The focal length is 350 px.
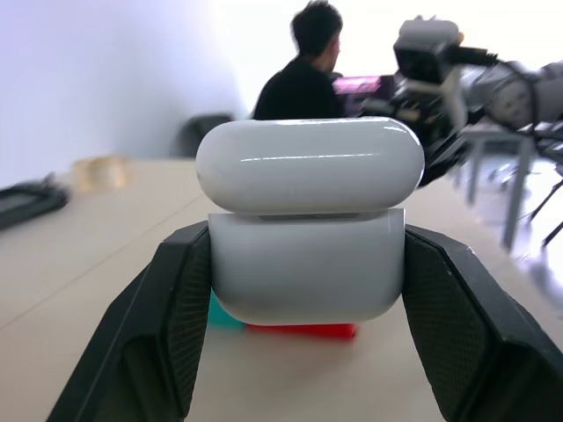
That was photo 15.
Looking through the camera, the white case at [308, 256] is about 0.086 m away.
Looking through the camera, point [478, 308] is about 0.060 m away.
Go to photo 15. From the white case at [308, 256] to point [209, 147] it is 0.035 m.
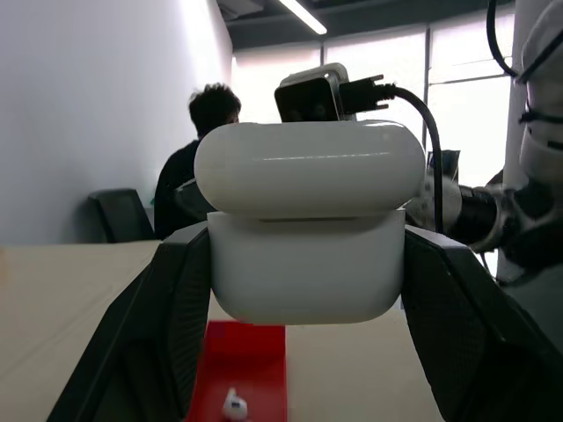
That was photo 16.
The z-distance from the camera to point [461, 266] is 0.068 m.
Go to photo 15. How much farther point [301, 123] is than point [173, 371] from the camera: 0.022 m.
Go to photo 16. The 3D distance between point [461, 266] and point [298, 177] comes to 0.037 m.
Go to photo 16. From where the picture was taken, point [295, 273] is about 0.085 m away.
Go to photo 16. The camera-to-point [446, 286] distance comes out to 0.068 m.
